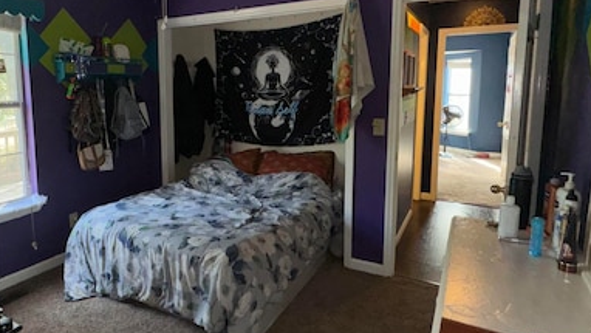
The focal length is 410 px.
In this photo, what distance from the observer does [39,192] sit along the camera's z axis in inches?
110

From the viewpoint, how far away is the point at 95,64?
9.57ft

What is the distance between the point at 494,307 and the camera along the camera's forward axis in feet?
4.22

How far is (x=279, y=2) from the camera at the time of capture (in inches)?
122

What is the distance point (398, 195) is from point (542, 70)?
4.75 feet

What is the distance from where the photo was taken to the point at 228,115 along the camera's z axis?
13.1ft

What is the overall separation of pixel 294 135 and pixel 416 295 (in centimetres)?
160

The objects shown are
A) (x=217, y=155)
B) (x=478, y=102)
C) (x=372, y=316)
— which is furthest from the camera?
(x=478, y=102)

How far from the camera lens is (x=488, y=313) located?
1.25 meters

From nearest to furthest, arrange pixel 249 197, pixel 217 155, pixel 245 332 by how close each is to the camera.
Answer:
pixel 245 332, pixel 249 197, pixel 217 155

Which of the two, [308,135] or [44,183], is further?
[308,135]

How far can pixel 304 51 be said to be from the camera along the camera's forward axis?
11.8 ft

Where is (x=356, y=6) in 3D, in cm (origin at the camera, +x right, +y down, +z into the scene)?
(40, -110, 284)

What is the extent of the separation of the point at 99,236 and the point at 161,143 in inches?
59.3

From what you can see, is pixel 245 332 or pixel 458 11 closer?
pixel 245 332

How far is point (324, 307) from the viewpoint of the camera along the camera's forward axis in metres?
2.71

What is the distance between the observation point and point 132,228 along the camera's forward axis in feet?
7.91

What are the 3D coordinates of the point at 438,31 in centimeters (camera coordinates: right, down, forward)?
(157, -154, 484)

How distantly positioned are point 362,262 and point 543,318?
80.0 inches

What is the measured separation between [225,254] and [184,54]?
8.67 ft

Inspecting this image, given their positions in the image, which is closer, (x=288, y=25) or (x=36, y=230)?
(x=36, y=230)

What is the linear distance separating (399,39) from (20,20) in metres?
2.62

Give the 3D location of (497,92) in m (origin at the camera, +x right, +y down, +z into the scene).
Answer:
(3.58, -1.39, 8.09)
